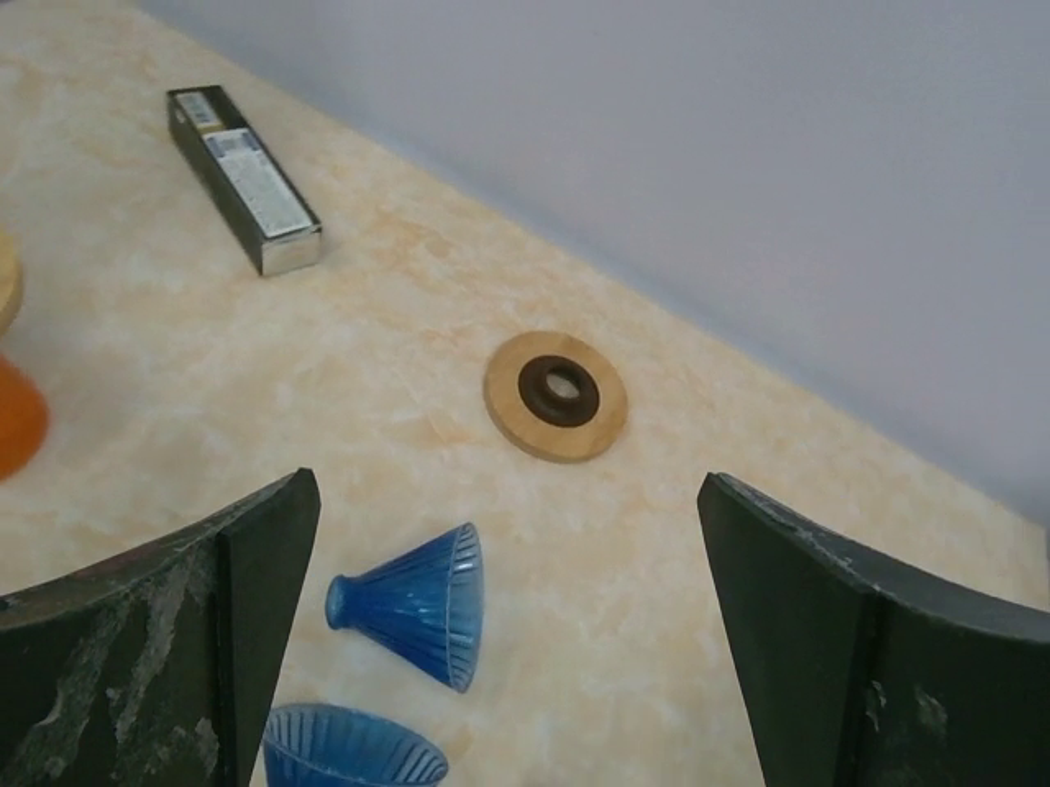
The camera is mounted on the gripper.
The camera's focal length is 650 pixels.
open gripper how much for the black box seen at <264, 209> in cm? Answer: 5.8
Please tell me the depth of the black box seen at <264, 209> as seen from the camera. Answer in cm. Answer: 49.5
